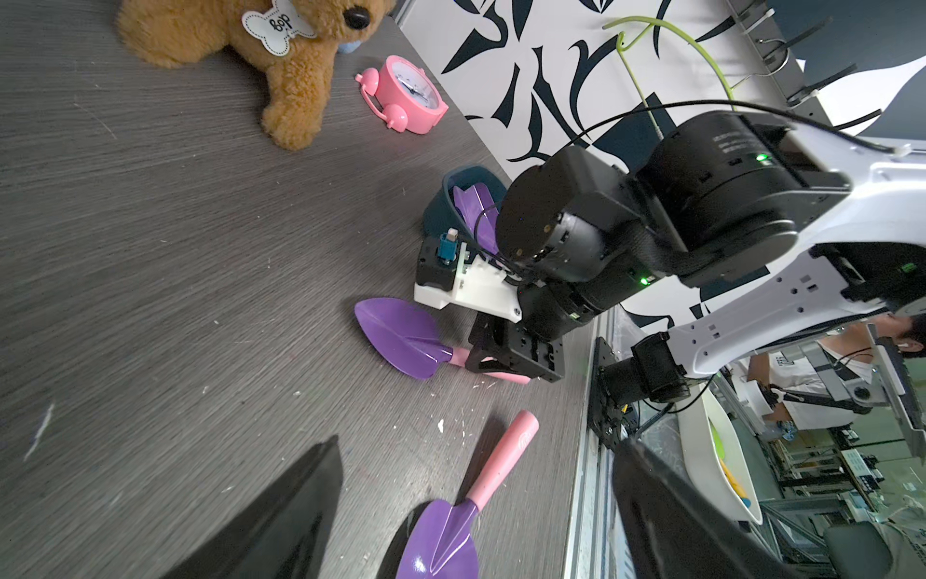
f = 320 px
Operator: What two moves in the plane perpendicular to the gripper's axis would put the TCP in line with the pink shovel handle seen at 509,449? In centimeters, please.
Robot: 3.7 centimeters right, 19.2 centimeters down
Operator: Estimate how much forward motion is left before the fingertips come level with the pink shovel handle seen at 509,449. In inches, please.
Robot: Around 5.8 inches
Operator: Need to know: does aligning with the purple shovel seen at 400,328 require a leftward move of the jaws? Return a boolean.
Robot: True
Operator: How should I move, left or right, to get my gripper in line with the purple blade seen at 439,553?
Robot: Left
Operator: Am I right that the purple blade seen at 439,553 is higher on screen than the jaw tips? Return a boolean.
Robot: False
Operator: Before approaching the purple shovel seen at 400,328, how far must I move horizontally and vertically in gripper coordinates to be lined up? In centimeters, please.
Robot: 6.7 centimeters left, 9.0 centimeters down
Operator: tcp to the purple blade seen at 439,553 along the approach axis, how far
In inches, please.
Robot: Around 2.8 inches
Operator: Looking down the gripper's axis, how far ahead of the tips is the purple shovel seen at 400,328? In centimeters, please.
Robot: Around 19.1 centimeters
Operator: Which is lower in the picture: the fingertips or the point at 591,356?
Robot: The fingertips
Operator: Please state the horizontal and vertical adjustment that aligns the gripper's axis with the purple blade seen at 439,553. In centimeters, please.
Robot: 2.5 centimeters left, 20.0 centimeters down
